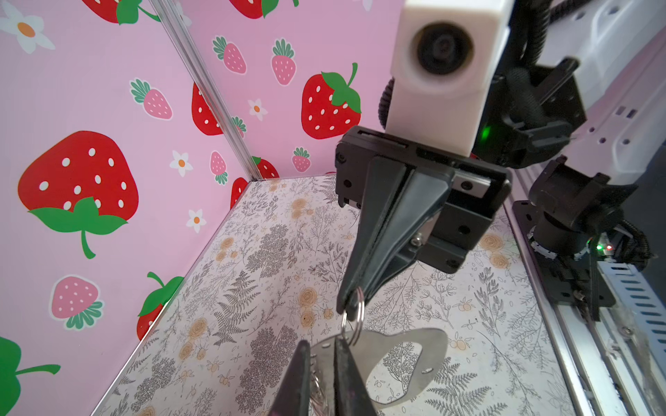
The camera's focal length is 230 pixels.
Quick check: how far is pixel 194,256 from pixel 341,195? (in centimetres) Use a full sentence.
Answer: Pixel 194,256 and pixel 341,195 are 61.1 centimetres apart.
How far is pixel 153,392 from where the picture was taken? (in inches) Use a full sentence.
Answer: The depth of pixel 153,392 is 16.5 inches.
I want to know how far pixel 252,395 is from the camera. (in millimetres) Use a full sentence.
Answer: In camera coordinates, pixel 252,395 has a depth of 370 millimetres.
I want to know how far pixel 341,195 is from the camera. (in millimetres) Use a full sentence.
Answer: Along the camera's viewing axis, pixel 341,195 is 185 millimetres out.
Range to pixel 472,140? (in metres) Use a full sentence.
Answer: Pixel 472,140 has a depth from the camera of 0.126 metres.
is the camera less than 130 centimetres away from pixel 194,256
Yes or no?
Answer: Yes.
